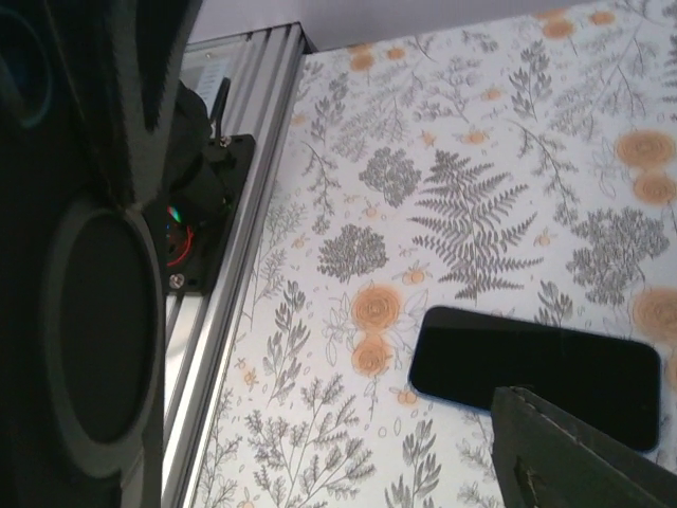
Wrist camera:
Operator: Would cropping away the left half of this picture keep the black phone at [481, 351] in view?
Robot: yes
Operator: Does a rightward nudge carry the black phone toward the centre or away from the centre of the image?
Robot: away from the centre
